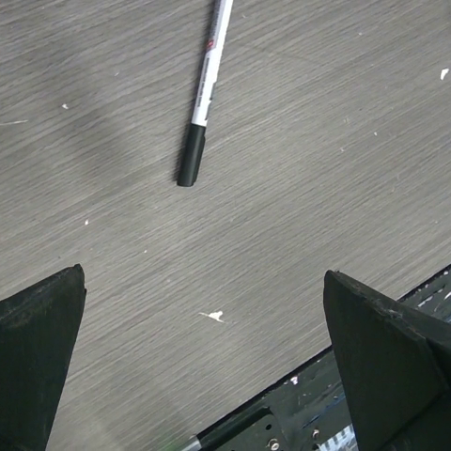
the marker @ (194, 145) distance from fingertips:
139 millimeters
